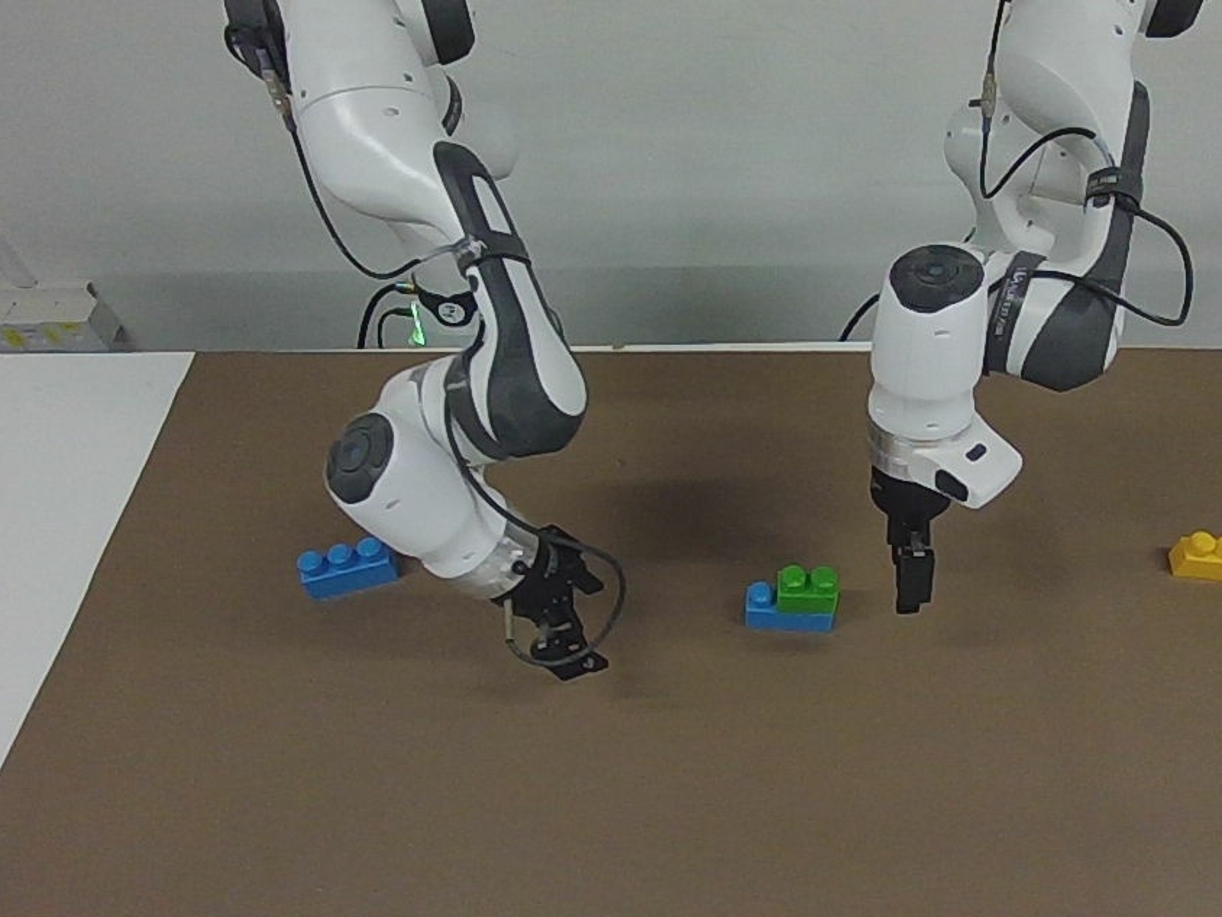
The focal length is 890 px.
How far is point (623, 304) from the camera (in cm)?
198.3
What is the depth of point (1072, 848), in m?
0.859
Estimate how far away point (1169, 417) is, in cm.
118.0
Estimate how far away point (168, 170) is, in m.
1.659
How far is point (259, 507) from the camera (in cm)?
107.3
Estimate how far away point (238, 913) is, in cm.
81.0
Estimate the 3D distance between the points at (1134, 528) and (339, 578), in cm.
92.7
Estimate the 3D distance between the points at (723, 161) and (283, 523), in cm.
106.7
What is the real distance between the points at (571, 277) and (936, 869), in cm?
147.4
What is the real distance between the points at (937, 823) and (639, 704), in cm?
32.4
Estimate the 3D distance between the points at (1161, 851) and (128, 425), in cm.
130.1
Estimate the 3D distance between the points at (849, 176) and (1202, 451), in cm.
91.8
